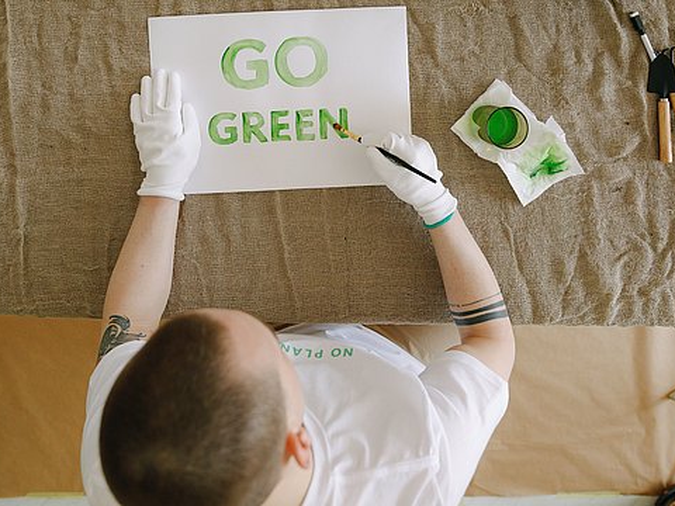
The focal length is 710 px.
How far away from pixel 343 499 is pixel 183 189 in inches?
17.6

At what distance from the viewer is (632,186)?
3.09ft

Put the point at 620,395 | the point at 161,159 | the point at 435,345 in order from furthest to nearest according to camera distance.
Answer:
the point at 620,395 > the point at 435,345 > the point at 161,159

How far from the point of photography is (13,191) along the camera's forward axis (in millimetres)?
966

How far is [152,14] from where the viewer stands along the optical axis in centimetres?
95

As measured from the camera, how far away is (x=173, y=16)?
0.95 metres

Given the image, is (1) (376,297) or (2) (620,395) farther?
(2) (620,395)

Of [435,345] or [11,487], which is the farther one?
[11,487]

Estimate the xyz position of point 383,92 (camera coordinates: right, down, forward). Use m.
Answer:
(0.06, -0.21, 0.94)

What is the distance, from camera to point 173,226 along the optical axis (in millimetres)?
932

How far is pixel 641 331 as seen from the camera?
139 cm

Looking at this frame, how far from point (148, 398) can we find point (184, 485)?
0.25 feet

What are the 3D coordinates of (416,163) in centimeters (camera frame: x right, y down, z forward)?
(10, -11, 89)

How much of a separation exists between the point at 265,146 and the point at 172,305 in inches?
9.6

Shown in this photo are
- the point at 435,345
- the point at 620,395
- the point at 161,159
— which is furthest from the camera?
the point at 620,395

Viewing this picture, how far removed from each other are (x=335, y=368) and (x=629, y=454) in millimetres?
825

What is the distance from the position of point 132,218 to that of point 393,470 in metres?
0.47

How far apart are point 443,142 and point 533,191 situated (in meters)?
0.14

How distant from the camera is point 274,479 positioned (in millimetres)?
639

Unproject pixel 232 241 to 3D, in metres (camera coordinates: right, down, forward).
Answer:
(-0.14, -0.02, 0.95)

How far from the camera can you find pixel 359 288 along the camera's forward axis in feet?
3.12

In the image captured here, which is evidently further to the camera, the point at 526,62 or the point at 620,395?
the point at 620,395

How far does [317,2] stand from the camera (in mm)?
948
